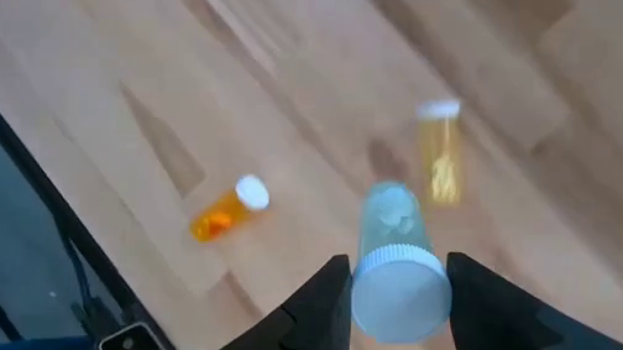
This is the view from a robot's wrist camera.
Operator: When the yellowish bottle seen at 247,199 is pulled away from the yellow bottle seen at 436,114, which side of the yellowish bottle seen at 247,199 goes first, left or right?
Robot: left
Operator: Someone ordered these by distance from the lens, farthest first: the yellowish bottle seen at 247,199, then the white cap seen at 401,296. Is that correct or wrong?
Robot: correct
Operator: To pass between the white cap seen at 401,296 and the yellowish bottle seen at 247,199 without going around either, which side of the white cap seen at 401,296 should the fingers skim past, left or right?
Robot: left
Operator: If the robot collected items in top-down order as shown in the photo, which of the yellowish bottle seen at 247,199 or the yellow bottle seen at 436,114 would be collected earlier?
Robot: the yellow bottle
Operator: Should the photographer's focus distance for the white cap seen at 401,296 be set farther or nearer compared with that for the yellowish bottle seen at 247,199?
Robot: nearer
Operator: To push the yellow bottle seen at 436,114 off the farther of the photo's left and right edges, which side of it do I poke, left or right?
Robot: right
